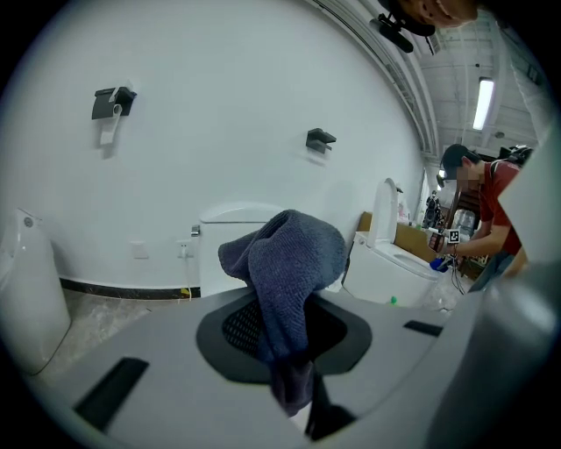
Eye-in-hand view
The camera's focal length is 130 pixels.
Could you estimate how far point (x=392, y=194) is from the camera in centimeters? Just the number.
91.9
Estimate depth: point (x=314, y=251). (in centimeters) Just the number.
7.8
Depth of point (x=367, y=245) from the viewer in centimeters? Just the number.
84.0
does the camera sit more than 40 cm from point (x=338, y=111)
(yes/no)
yes
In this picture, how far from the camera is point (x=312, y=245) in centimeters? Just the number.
8.0
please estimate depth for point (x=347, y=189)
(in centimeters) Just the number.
104.8
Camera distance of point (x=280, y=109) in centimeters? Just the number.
59.7
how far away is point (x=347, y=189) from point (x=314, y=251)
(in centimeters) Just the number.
115.9
